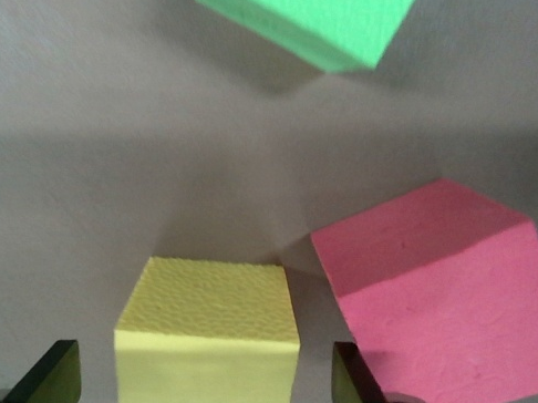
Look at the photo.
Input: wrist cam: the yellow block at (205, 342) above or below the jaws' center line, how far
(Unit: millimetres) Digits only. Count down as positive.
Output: -21
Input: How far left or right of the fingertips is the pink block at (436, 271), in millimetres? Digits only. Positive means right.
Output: 70
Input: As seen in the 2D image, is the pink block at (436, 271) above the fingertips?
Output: yes
